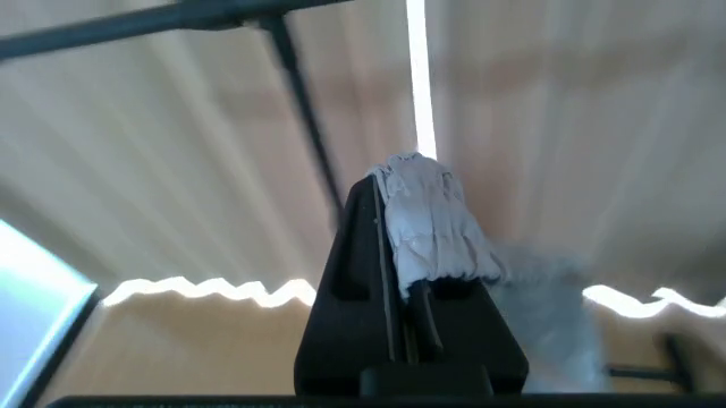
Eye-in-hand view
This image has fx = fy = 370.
From this vantage point, how far off is the spot at pixel x=194, y=231?
Answer: 105.6 centimeters
I want to know how far the spot at pixel x=601, y=268 is from the camera.
Answer: 90.8 centimeters
Please report the distance between the lens and the spot at pixel x=285, y=227.
Answer: 97.0 centimeters
